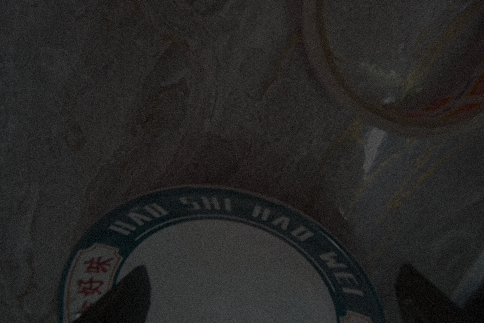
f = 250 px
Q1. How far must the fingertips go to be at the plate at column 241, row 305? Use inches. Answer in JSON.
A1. {"result_in": 2.7}

